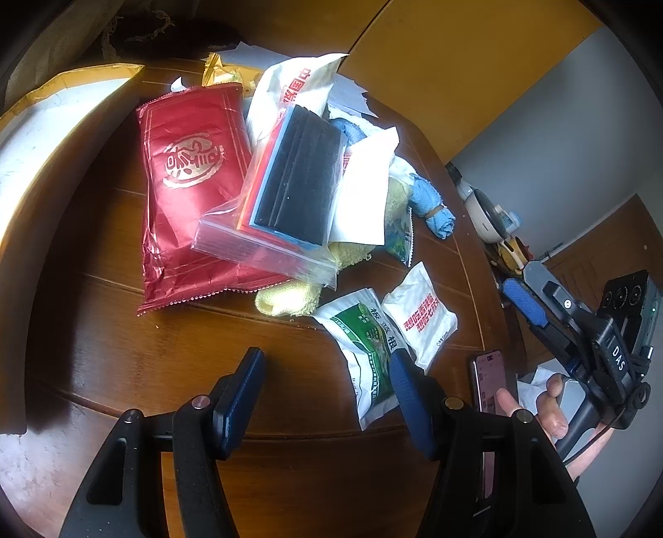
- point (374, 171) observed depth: 120mm
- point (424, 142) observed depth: 506mm
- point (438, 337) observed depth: 193mm
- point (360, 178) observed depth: 123mm
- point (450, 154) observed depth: 645mm
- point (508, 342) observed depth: 292mm
